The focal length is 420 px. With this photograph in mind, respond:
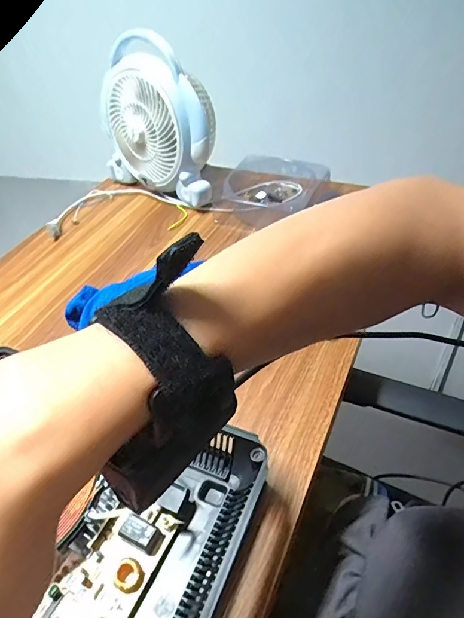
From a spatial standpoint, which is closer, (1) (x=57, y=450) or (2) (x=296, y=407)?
(1) (x=57, y=450)

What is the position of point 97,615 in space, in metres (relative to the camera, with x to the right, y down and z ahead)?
(-0.099, 0.226, 0.310)

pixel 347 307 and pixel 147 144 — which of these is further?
pixel 147 144

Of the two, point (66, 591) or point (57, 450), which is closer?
point (57, 450)

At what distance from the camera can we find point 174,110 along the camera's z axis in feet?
2.329

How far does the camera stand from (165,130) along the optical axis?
73.7cm

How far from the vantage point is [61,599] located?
32.0 centimetres

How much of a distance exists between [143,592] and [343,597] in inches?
7.31

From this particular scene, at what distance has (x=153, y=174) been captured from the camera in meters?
0.806

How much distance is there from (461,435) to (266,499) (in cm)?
29.0

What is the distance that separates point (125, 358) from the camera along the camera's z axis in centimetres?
14.9

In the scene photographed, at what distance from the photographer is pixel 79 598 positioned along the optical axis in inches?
12.67

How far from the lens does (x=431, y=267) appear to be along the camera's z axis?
0.710 feet

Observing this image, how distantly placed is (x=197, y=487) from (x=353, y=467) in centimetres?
38.7

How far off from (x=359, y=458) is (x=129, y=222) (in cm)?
55.7

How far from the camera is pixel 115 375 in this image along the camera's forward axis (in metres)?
0.145

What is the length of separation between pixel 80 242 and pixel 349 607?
24.72 inches

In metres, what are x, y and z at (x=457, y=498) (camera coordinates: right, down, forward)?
(0.308, 0.259, 0.576)

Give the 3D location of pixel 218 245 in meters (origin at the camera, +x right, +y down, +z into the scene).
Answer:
(-0.023, -0.107, 0.706)

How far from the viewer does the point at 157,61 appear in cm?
69.2

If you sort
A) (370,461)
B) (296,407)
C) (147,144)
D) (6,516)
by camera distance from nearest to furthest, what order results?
(6,516), (296,407), (370,461), (147,144)

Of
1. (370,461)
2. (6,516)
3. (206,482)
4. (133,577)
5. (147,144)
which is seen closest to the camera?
(6,516)

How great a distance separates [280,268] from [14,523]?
0.131 metres
